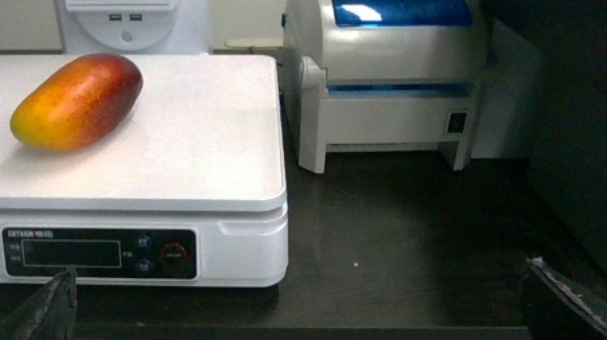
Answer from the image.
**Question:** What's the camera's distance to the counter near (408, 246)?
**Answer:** That's 45.4cm.

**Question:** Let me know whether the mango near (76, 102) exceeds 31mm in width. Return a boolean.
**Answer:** true

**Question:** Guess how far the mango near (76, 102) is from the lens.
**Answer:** Maybe 38.9cm.

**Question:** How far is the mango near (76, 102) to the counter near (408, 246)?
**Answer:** Approximately 28.9cm.

